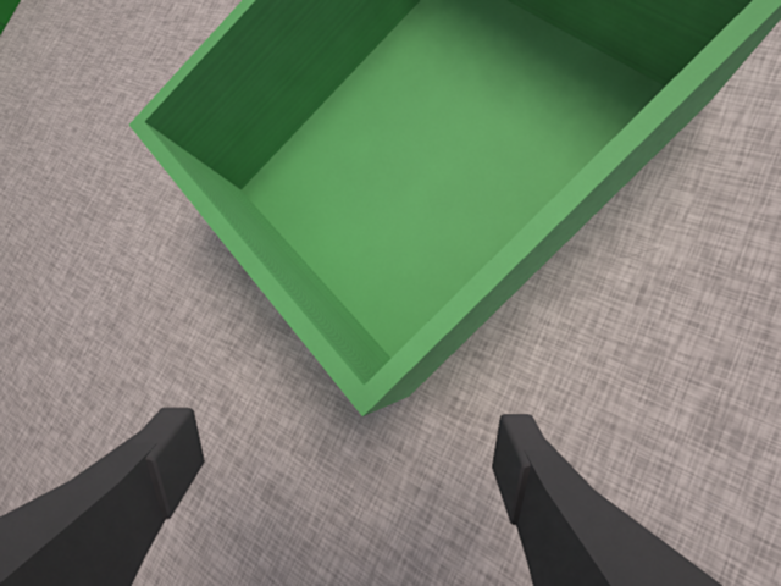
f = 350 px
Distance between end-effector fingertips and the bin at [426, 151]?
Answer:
0.15m
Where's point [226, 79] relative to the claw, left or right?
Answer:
left
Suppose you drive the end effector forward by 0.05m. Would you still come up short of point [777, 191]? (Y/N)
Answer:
Y
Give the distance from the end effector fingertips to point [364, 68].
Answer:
0.21m
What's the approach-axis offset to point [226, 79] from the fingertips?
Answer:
0.11m
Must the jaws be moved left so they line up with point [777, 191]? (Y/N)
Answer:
N
